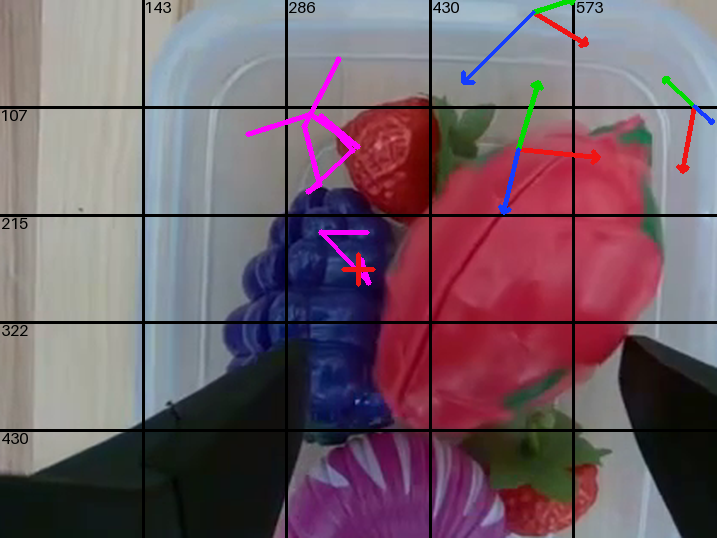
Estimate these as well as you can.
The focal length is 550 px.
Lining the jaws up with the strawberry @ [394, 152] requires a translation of one centimetre left and three centimetres up.
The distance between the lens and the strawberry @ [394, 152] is thirteen centimetres.
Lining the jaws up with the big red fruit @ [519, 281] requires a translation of one centimetre right and two centimetres up.
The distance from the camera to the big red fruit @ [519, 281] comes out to ten centimetres.
